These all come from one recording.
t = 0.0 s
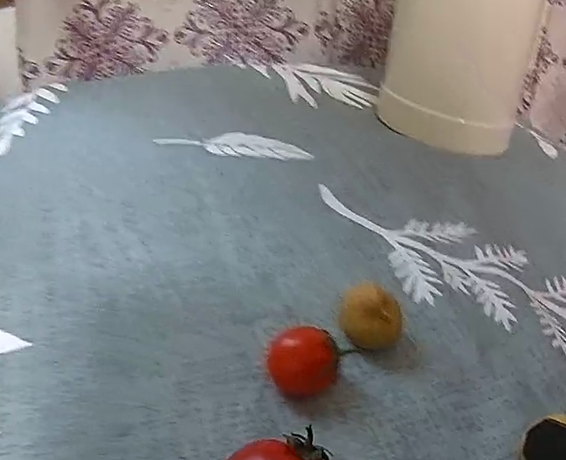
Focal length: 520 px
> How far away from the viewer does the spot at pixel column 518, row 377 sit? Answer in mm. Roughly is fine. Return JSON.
{"estimate_mm": 203}
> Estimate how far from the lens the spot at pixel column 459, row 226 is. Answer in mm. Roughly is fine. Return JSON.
{"estimate_mm": 300}
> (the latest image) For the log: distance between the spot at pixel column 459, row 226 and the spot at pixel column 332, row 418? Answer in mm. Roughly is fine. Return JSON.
{"estimate_mm": 164}
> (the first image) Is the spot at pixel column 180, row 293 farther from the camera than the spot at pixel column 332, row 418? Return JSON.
{"estimate": true}
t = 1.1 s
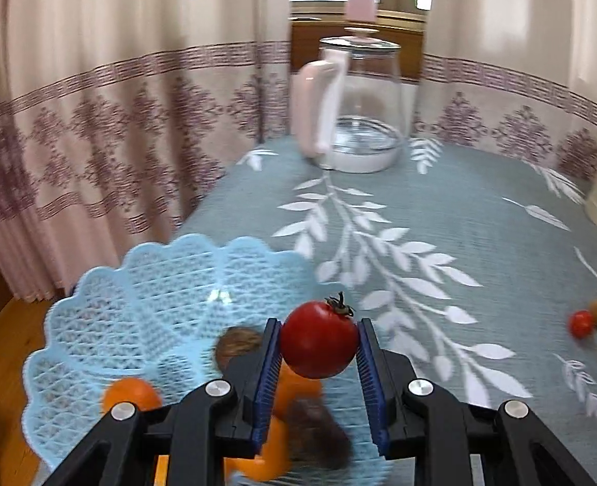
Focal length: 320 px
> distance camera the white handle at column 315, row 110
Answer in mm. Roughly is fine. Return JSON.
{"estimate_mm": 373}
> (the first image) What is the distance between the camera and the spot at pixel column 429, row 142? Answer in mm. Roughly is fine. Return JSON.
{"estimate_mm": 412}
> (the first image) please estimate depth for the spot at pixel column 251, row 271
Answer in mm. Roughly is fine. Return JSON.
{"estimate_mm": 250}
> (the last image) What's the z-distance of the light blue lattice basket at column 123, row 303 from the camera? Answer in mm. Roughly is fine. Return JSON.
{"estimate_mm": 203}
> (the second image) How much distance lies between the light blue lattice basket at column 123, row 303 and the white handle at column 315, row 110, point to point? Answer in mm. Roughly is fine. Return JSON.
{"estimate_mm": 306}
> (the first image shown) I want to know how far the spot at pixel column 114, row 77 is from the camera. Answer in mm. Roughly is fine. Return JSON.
{"estimate_mm": 501}
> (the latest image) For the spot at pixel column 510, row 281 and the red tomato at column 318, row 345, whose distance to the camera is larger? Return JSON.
{"estimate": "spot at pixel column 510, row 281"}
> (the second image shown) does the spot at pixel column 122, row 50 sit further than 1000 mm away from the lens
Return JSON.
{"estimate": false}
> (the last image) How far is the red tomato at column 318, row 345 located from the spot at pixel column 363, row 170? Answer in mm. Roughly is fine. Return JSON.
{"estimate_mm": 375}
